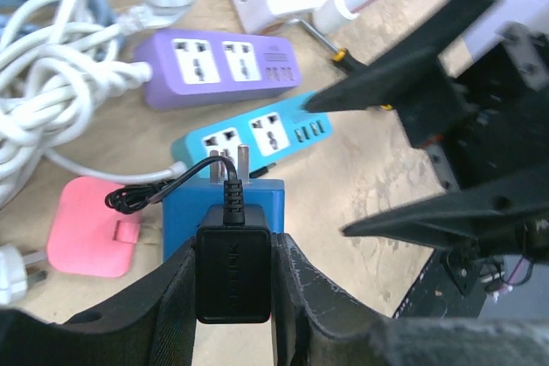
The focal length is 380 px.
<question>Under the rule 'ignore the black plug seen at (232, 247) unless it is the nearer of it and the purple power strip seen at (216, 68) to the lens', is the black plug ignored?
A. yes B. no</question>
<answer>B</answer>
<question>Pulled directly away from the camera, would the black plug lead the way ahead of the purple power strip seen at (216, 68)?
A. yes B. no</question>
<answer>B</answer>
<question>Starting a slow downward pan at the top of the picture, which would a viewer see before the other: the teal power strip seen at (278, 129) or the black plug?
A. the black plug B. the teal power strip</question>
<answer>B</answer>
